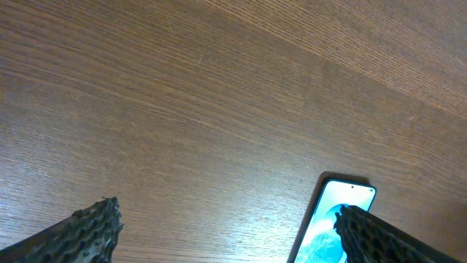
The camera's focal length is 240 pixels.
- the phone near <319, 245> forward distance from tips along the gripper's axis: 0.135 meters
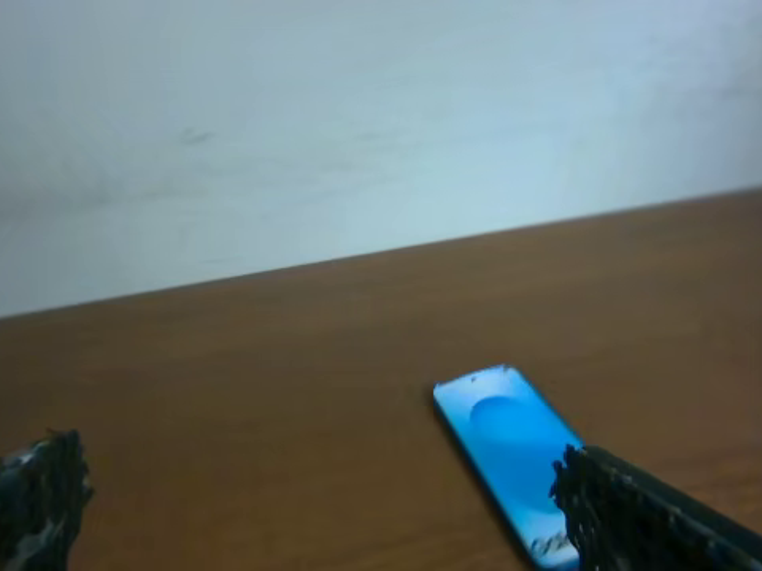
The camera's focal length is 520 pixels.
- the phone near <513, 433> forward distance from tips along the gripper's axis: 0.208 meters
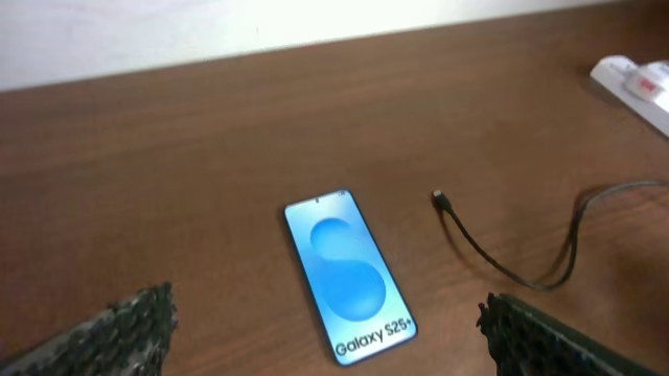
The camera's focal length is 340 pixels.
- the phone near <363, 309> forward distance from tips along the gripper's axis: 0.147 meters
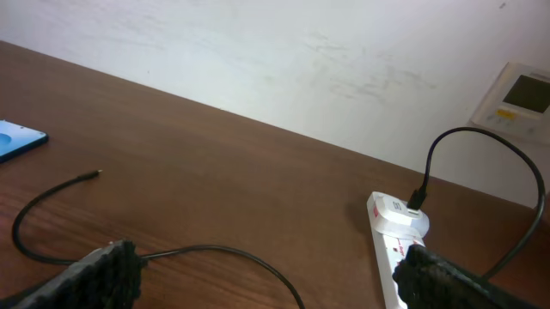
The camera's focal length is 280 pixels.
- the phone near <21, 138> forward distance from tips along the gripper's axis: 0.262 meters
